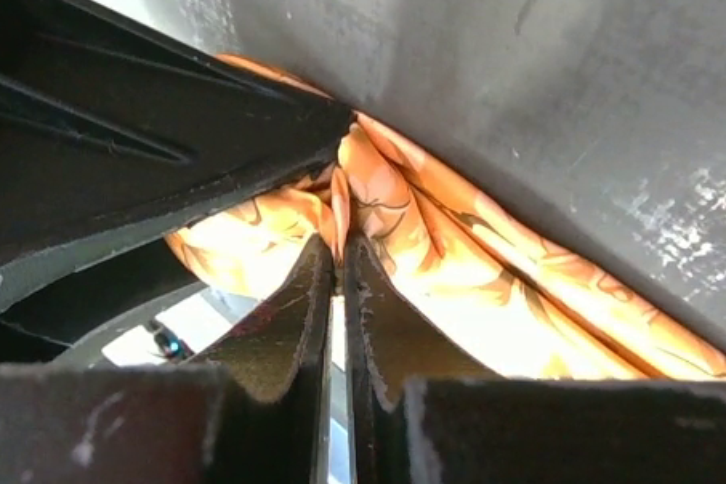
**Relative to where the hand is now, is the fabric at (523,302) left or right?**
right

